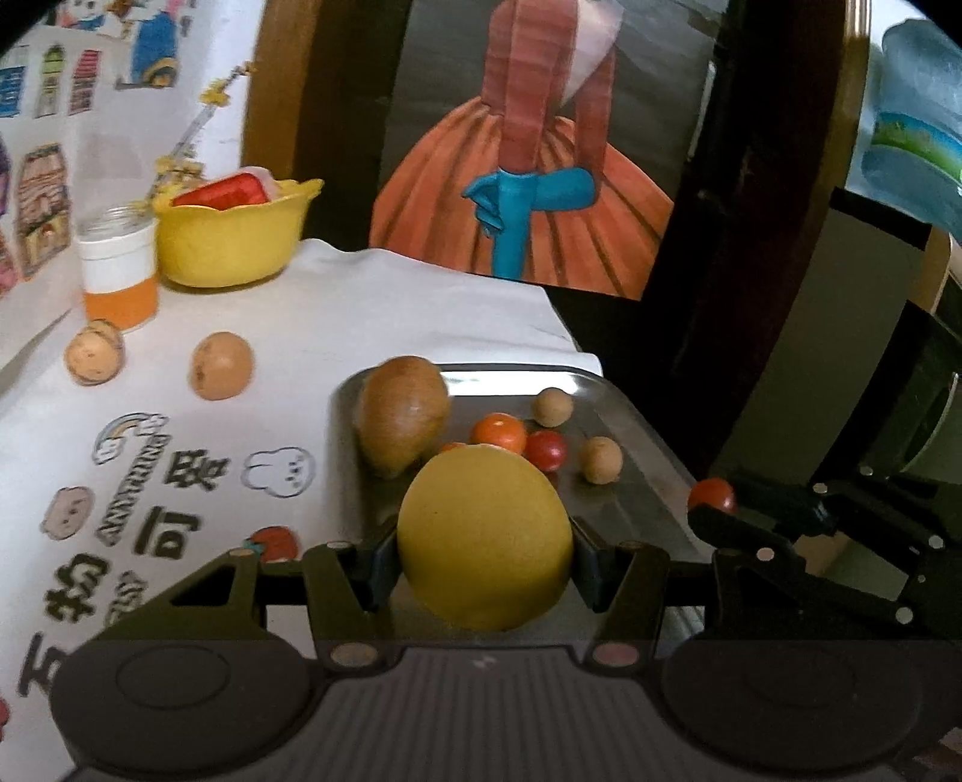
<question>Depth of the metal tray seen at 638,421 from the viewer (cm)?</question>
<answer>30.6 centimeters</answer>
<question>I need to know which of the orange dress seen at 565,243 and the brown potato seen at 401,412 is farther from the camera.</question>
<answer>the orange dress</answer>
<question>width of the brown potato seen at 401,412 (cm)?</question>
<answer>5.4 centimeters</answer>
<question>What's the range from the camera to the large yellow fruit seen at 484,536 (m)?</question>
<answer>0.115 meters</answer>
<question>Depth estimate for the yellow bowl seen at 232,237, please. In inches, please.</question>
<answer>13.6 inches</answer>
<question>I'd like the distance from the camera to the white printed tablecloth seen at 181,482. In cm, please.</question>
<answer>19.9 centimeters</answer>
